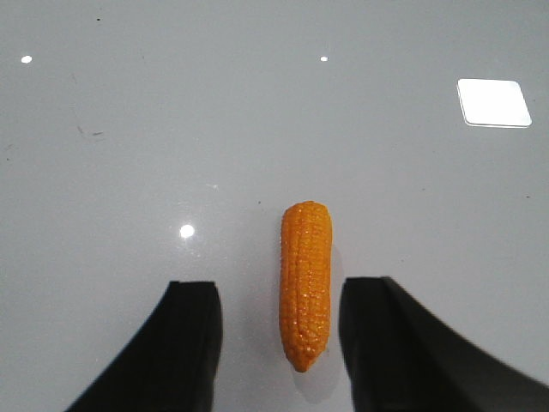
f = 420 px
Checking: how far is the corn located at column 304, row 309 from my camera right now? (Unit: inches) 12.0 in
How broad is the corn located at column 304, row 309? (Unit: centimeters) 3.8 cm
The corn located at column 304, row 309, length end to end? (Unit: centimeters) 13.4 cm
